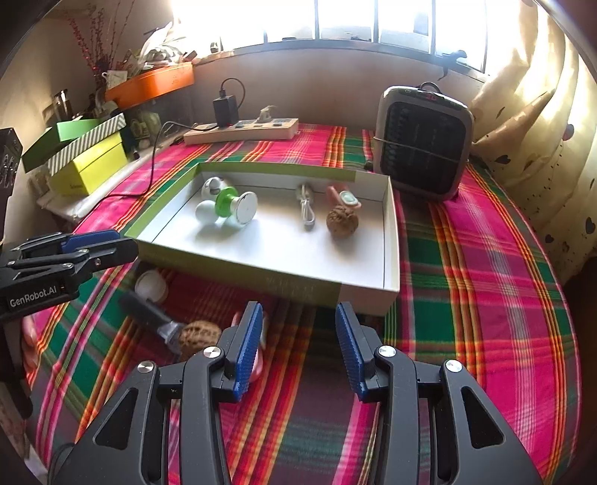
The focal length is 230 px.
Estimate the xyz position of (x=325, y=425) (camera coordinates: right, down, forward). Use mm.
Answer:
(17, 104, 107)

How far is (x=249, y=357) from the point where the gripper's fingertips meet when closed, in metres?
0.049

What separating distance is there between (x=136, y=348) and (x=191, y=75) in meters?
0.675

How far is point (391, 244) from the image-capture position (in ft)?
0.577

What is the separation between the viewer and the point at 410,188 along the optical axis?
0.248 meters

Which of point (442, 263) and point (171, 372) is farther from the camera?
point (442, 263)

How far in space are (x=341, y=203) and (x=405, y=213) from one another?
0.081 m

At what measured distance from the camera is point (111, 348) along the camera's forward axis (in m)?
0.135

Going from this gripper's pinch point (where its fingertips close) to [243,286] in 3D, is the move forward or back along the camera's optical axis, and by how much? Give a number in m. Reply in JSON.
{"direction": "forward", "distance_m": 0.040}

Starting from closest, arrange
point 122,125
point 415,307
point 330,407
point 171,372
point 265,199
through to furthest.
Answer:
1. point 171,372
2. point 330,407
3. point 415,307
4. point 265,199
5. point 122,125

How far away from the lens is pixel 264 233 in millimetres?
218

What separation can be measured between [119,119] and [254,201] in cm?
46.4

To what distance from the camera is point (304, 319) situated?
0.158 m

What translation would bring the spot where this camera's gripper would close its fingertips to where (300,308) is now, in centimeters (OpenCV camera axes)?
(0.2, 0.6, 3.4)

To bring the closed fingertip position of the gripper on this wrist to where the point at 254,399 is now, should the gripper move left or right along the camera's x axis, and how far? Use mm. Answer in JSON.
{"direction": "left", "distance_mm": 27}

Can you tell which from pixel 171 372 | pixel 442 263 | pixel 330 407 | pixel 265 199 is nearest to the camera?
pixel 171 372

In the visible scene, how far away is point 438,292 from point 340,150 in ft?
0.942

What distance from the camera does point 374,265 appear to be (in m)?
0.186

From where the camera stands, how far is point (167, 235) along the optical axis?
222 mm

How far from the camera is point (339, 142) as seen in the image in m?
0.387

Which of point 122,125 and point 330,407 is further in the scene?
point 122,125

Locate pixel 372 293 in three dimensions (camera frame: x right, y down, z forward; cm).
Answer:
(4.7, 2.7, 13.5)

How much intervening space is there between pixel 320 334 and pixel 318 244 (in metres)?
0.084

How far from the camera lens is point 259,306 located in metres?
0.112

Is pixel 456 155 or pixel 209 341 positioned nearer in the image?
pixel 209 341

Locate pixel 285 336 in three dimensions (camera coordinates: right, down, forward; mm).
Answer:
(-8, 59, 149)

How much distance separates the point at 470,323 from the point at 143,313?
25.0cm
